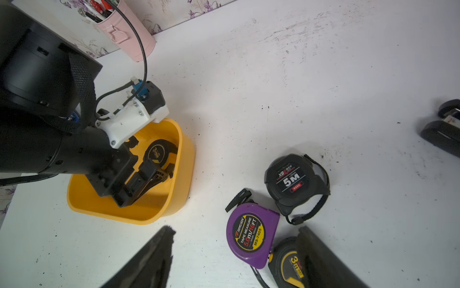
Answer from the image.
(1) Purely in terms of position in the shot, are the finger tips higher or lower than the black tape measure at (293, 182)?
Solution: In the shot, the finger tips appear lower than the black tape measure at (293, 182).
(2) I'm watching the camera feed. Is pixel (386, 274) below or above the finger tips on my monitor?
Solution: Pixel (386, 274) appears below the finger tips in the camera image.
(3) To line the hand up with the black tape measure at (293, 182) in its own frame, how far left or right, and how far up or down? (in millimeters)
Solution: To center the black tape measure at (293, 182) on the tool axis, the gripper moves 81 millimeters to the right and 52 millimeters down.
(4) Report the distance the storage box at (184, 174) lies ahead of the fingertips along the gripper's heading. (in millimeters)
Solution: That'd be 159 millimeters.
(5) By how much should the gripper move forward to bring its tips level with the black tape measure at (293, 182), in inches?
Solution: 4.3 inches along the approach axis.
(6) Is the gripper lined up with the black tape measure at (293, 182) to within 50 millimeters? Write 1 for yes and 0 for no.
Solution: 0
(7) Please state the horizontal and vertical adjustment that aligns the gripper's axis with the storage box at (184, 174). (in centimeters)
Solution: In the gripper frame, pointing the fingers straight at the storage box at (184, 174) calls for a shift of 8.1 centimeters to the left and 7.9 centimeters down.
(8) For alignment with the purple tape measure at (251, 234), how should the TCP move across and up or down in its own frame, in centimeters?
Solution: The sideways and vertical offset from the gripper's axis to the purple tape measure at (251, 234) is 2.5 centimeters to the right and 11.2 centimeters down.
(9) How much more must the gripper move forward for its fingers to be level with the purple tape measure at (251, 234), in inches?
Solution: Something like 3.2 inches.
